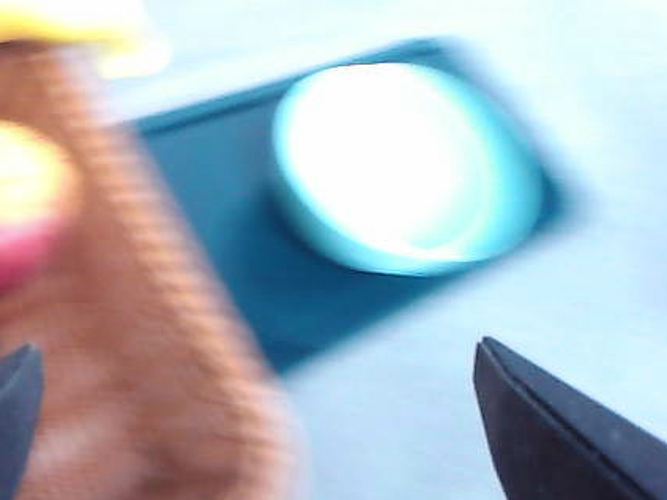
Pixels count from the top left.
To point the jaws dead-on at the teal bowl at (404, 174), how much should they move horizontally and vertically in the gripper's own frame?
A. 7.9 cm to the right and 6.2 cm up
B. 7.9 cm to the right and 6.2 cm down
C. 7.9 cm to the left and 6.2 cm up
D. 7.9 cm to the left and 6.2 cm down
B.
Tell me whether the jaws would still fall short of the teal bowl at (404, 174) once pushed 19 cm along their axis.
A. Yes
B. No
A.
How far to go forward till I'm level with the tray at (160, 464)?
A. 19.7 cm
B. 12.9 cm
B.
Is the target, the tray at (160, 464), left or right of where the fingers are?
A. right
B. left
B.
